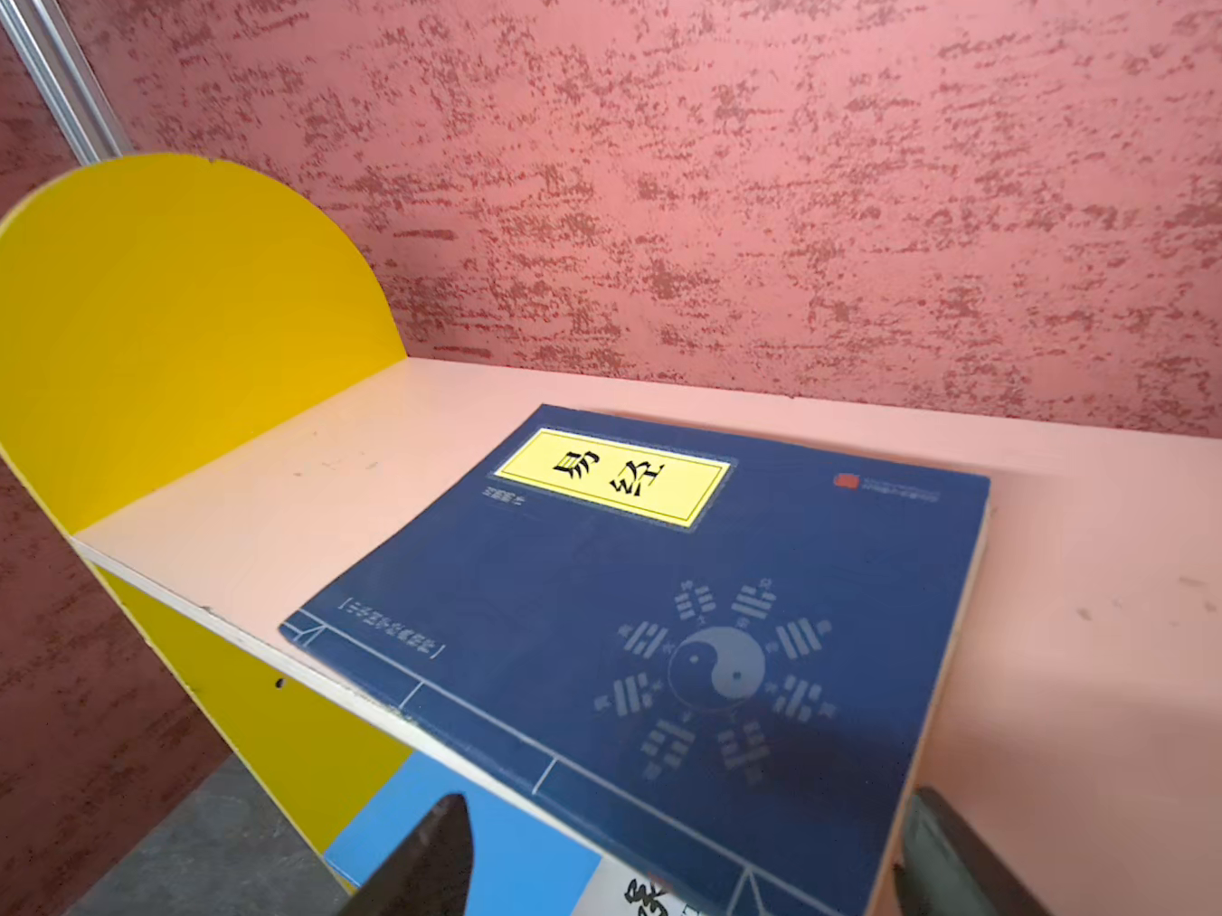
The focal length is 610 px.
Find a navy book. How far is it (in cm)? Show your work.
Position in the image: (660, 617)
Endpoints: (557, 815), (789, 444)
Span in the image = √((789 − 557)² + (815 − 444)²) = 438 px
Physical span ≈ 12.8 cm
Distance from the camera = focal length × physical span ÷ span in the image = 610 × 12.8 ÷ 438 = 17.8 cm
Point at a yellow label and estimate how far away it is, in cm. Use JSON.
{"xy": [660, 485], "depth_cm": 21.1}
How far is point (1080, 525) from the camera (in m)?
0.189
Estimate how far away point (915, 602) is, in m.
0.152
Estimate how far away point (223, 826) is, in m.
0.618
